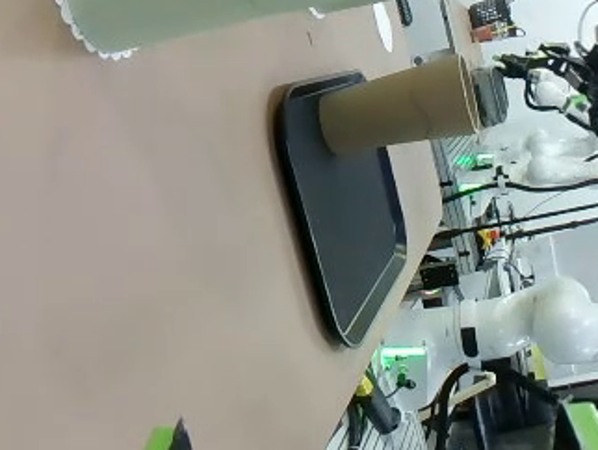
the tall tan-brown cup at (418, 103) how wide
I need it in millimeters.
71 mm
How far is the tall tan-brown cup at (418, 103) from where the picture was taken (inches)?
25.5 in
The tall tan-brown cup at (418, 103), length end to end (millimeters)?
158 mm
